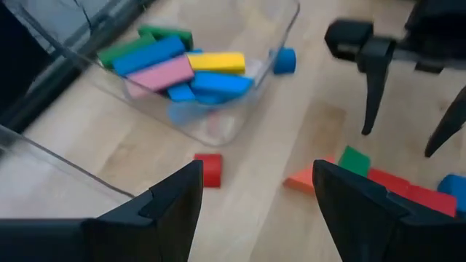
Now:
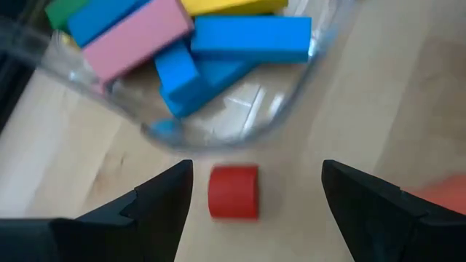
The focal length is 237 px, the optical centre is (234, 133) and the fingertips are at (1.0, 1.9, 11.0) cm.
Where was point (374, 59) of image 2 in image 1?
[287, 106]
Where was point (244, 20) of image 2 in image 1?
[222, 76]
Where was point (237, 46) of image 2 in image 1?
[217, 87]
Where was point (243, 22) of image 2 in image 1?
[221, 77]
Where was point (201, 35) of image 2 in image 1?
[198, 80]
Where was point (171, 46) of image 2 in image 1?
[179, 84]
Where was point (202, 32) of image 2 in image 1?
[198, 79]
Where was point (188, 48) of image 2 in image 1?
[189, 86]
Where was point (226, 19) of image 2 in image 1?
[213, 74]
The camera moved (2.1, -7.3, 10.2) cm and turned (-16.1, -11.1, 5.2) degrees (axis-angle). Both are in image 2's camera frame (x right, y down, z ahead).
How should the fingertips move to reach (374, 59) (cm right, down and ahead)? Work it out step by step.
Same point in image 1: (287, 106)
Lens distortion: small
Without the rotation = (287, 106) rotated by (16.1, 11.1, -5.2) degrees = (339, 22)
Parallax in y = 22 − 59 = -37 px
Pixels from centre = 22 − 133 = -111 px
Depth = (focal length × move down − pixels from centre × move ahead) ÷ parallax = (237 × (-7.3) − (-111) × 10.2) ÷ (-37) = (-1730.1 − (-1132.2)) ÷ (-37) = -597.9 ÷ (-37) = 16.2 cm
Right of the camera ≈ 9.7 cm
Down from the camera ≈ -5.2 cm
From the fingertips = (right, down, depth) − fingertips = (9.7, -5.2, 16.2) − (1.0, 1.9, 11.0) = (8.7, -7.1, 5.2) cm
If I closed now, would that point be between the fingertips? no
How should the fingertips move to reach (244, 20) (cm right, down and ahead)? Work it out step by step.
Same point in image 1: (222, 76)
Lens distortion: small
Without the rotation = (222, 76) rotated by (16.1, 11.1, -5.2) degrees = (261, -3)
Parallax in y = -3 − 20 = -23 px
Pixels from centre = -3 − 133 = -136 px
Depth = (focal length × move down − pixels from centre × move ahead) ÷ parallax = (237 × (-7.3) − (-136) × 10.2) ÷ (-23) = (-1730.1 − (-1387.2)) ÷ (-23) = -342.9 ÷ (-23) = 14.9 cm
Right of the camera = (x − centre x) × depth ÷ focal length = (244 − 234) × 14.9 ÷ 237 = 0.6 cm
Down from the camera = (y − centre y) × depth ÷ focal length = (20 − 133) × 14.9 ÷ 237 = -7.1 cm
From the fingertips = (right, down, depth) − fingertips = (0.6, -7.1, 14.9) − (1.0, 1.9, 11.0) = (-0.4, -9.0, 3.9) cm
If I closed now, would that point be between the fingertips? no
